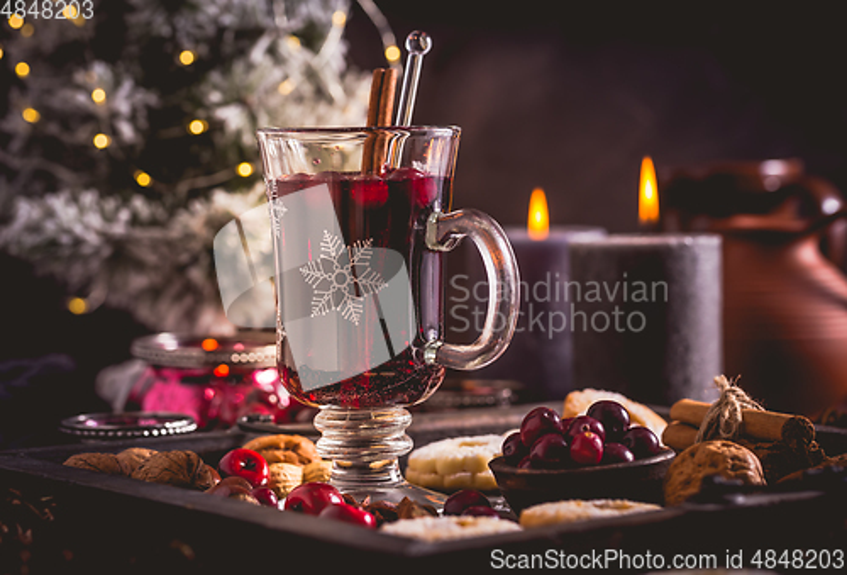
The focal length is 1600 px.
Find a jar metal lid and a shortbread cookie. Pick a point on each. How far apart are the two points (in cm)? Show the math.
Jar metal lid: pixel (207, 350), depth ≈ 80.5 cm
Shortbread cookie: pixel (580, 511), depth ≈ 52.2 cm
Offset in the image plane ≈ 16.5 cm
Depth offset = 80.5 - 52.2 = 28.3 cm
Straight-line distance = √(offset in the image plane² + depth offset²) = √(16.5² + 28.3²) = 32.8 cm
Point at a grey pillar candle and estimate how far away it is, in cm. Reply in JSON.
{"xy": [539, 312], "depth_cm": 84.5}
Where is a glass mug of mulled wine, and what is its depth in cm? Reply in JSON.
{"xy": [373, 287], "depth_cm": 60.6}
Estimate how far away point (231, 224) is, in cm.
97.2
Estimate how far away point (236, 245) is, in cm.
96.1
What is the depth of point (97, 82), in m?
0.945
